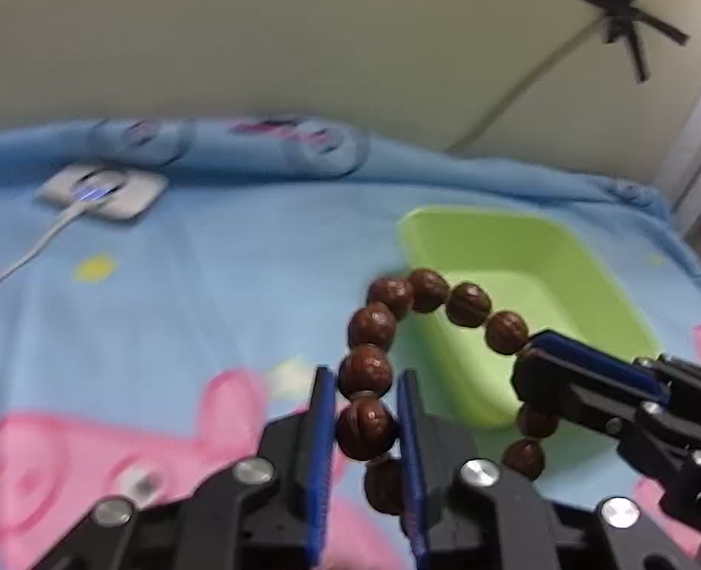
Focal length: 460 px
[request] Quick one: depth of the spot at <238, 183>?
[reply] around 38 cm
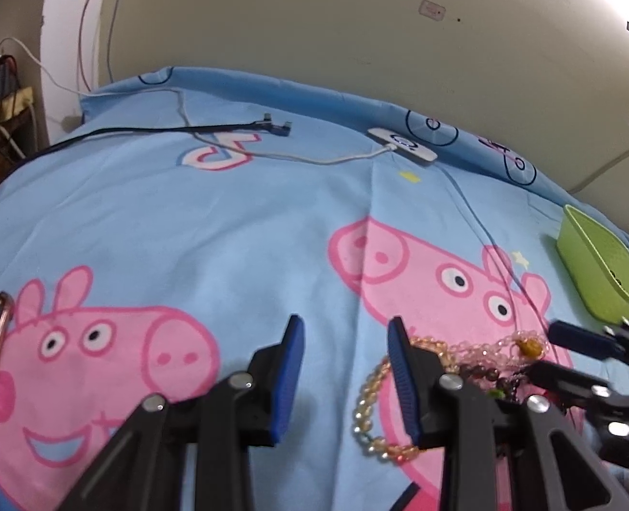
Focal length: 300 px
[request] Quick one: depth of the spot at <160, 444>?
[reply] around 6 cm
